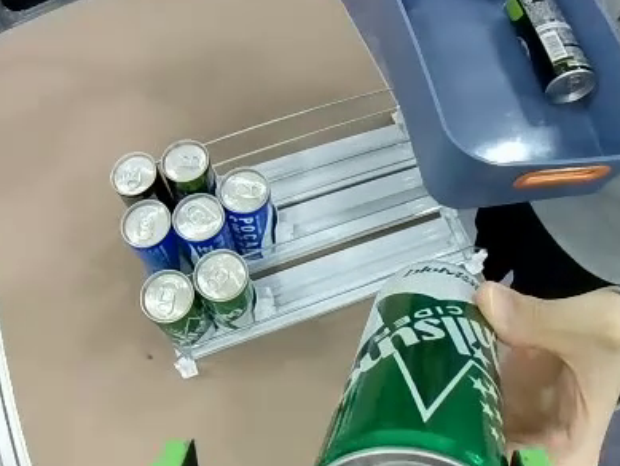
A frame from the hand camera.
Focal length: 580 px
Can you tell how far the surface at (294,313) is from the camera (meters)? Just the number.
0.653
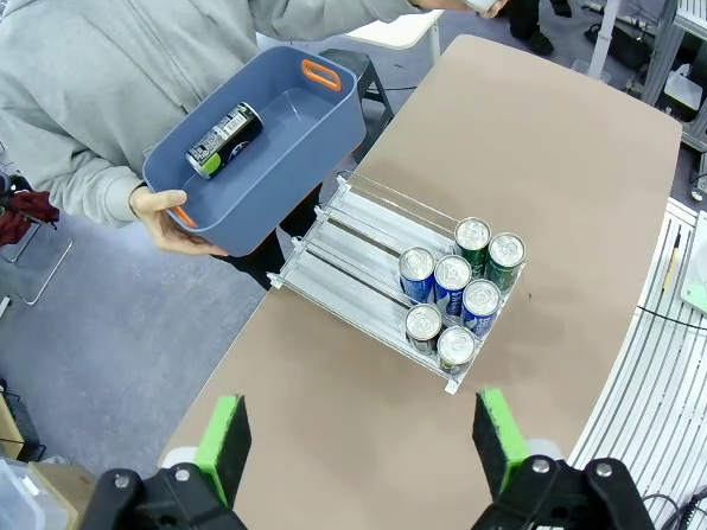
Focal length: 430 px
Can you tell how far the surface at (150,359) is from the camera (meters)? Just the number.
1.762
